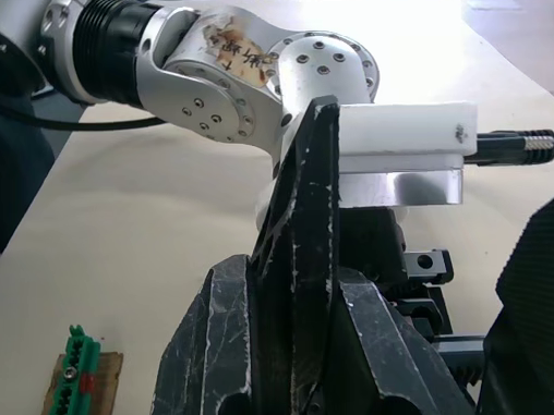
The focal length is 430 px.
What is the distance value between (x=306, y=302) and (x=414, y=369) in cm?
2.0

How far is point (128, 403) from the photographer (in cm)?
16.5

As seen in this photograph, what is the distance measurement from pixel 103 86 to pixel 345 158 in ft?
0.544

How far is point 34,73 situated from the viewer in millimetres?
218

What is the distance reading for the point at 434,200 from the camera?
0.106m

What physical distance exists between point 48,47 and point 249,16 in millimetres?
102

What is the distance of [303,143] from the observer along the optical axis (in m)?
0.076

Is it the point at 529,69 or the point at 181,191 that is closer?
the point at 181,191

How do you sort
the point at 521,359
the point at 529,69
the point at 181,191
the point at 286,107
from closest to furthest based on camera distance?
the point at 521,359 < the point at 286,107 < the point at 181,191 < the point at 529,69

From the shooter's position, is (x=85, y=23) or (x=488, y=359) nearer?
(x=488, y=359)

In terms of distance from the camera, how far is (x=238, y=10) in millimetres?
212

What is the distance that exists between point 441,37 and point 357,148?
1.412 feet

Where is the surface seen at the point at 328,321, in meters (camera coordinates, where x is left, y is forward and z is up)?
(-0.009, 0.073, -0.020)

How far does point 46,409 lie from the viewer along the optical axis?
16.1 centimetres

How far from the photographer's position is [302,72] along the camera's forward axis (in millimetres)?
195

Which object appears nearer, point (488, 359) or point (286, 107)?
point (488, 359)

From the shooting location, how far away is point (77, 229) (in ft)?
0.806

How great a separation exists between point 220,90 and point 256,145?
0.110ft

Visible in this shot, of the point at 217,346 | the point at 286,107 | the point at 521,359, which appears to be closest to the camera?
the point at 217,346

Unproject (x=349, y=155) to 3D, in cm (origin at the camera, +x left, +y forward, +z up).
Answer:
(-1.7, 10.3, 1.3)

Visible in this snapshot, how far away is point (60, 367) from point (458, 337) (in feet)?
0.521

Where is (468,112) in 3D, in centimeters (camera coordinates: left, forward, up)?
(-4.6, 10.6, 2.3)

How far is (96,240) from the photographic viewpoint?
23.8cm
